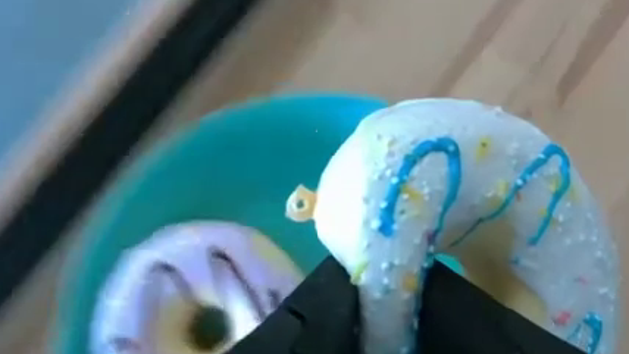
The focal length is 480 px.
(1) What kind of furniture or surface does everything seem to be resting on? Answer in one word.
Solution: Table
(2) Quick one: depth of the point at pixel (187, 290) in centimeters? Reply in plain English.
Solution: It's 16.9 centimetres away.
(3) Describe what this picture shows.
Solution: A dark gripper holds a white-frosted donut with blue squiggles and sprinkles over a teal bowl or plate that has a pale purple donut with dark stripes in it, on a light wood-look surface.
